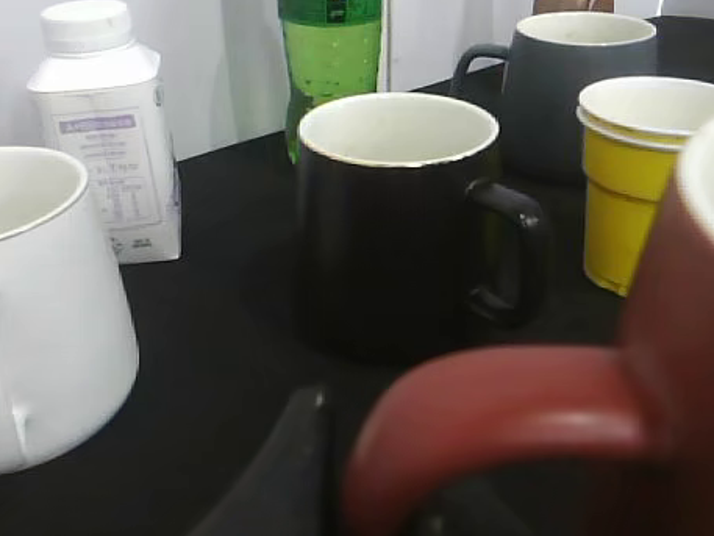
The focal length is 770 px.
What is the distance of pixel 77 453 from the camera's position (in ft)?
0.867

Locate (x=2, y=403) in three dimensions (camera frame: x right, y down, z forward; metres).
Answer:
(-0.097, 0.037, 0.212)

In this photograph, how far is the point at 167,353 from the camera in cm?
31.1

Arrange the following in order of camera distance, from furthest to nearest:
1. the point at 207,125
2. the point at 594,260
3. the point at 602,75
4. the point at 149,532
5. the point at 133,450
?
1. the point at 207,125
2. the point at 602,75
3. the point at 594,260
4. the point at 133,450
5. the point at 149,532

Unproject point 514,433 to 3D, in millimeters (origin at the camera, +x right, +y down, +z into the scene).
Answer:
(15, 15, 72)

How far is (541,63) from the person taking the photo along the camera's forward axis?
17.30 inches

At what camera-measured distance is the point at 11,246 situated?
227 millimetres

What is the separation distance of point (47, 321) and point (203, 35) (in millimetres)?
280

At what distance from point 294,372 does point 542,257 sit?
10.4cm

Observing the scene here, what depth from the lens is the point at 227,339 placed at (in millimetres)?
319

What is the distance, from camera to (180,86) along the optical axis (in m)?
0.473

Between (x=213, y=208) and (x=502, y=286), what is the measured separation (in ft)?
0.564

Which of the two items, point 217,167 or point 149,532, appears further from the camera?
point 217,167

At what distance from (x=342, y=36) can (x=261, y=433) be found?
24.9 cm

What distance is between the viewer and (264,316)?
333mm

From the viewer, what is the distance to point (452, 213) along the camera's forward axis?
0.930 ft

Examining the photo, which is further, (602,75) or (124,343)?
(602,75)

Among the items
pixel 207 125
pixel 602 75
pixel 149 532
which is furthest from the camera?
pixel 207 125

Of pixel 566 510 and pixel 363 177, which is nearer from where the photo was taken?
pixel 566 510

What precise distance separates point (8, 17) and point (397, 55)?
11.21 inches

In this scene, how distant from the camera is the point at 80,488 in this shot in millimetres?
251

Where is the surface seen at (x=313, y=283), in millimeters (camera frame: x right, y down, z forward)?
(-18, 6, 310)

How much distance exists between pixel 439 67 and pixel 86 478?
45.8 centimetres
